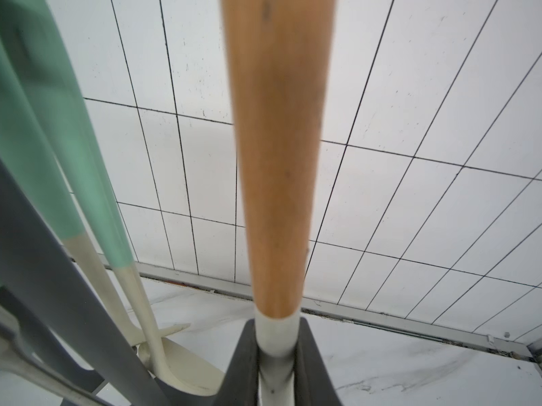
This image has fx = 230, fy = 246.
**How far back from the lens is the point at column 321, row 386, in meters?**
Approximately 0.056 meters.

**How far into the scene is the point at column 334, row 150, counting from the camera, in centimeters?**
The camera is 27.3 centimeters from the point at column 334, row 150.

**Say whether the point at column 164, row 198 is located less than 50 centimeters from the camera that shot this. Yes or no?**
Yes

